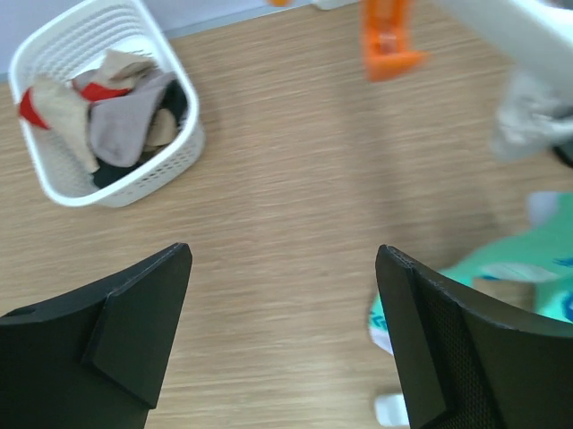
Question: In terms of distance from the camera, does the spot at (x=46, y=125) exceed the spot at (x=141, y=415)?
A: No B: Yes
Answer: B

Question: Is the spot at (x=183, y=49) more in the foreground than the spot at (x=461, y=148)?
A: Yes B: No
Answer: B

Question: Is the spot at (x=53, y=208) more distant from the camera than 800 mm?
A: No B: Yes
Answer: A

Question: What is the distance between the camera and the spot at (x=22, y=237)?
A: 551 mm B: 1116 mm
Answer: A

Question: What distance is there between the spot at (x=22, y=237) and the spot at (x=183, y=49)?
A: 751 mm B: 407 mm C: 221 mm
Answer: B

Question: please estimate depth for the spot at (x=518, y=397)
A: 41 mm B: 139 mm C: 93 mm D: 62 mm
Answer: D

